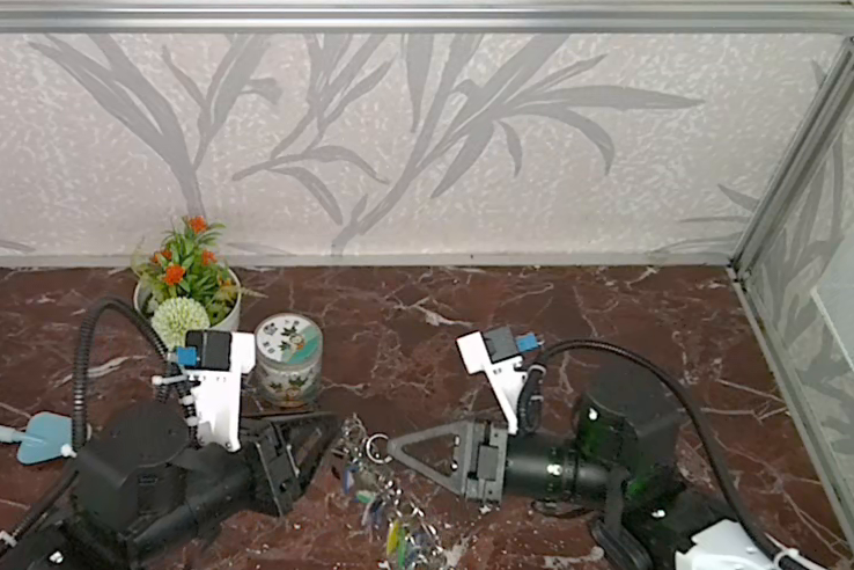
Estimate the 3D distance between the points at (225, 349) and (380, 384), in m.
0.487
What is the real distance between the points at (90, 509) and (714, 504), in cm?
45.1
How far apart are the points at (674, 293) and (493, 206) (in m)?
0.284
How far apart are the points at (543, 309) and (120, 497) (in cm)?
80.6
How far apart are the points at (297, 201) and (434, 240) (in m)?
0.215
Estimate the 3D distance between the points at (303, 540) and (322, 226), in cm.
48.7
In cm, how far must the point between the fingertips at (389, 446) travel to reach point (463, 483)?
7.4
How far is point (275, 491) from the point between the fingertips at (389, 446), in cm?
14.8
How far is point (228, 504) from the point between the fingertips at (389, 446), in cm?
17.1
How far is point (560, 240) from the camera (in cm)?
127.1
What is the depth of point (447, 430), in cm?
71.8
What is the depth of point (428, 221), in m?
1.243
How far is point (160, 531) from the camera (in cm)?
60.0
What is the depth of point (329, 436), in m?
0.699
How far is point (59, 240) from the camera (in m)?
1.261
